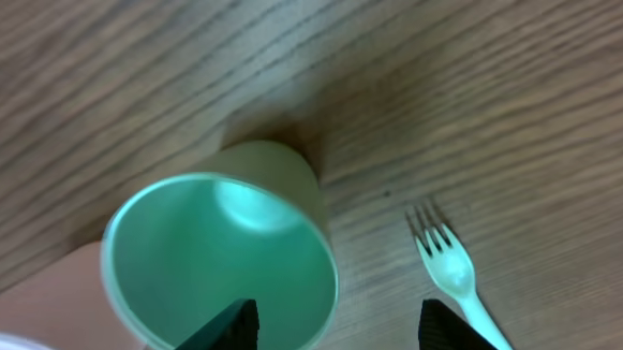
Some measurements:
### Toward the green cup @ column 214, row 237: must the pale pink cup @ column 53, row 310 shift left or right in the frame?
Right.

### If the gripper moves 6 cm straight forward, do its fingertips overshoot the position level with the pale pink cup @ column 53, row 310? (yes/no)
Yes.

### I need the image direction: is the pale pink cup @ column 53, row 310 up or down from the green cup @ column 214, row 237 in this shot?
Down.

